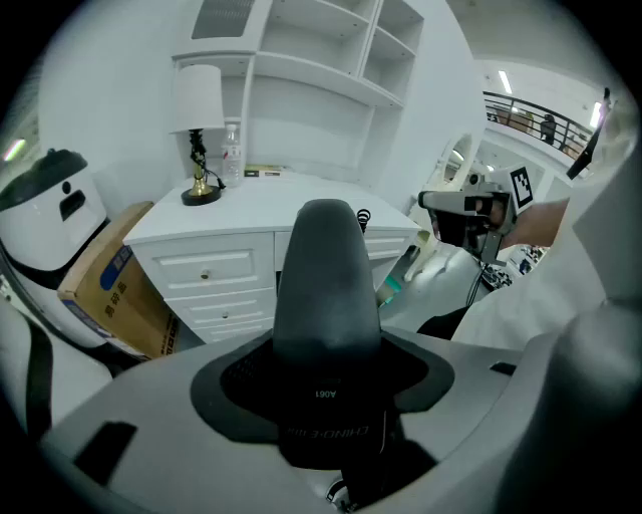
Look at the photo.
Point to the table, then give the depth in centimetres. (271, 196), 47.6 cm
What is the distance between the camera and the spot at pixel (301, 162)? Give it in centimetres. 75.7 cm.
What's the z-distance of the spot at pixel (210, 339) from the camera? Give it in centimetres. 54.7 cm.
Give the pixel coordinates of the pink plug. No pink plug in view.
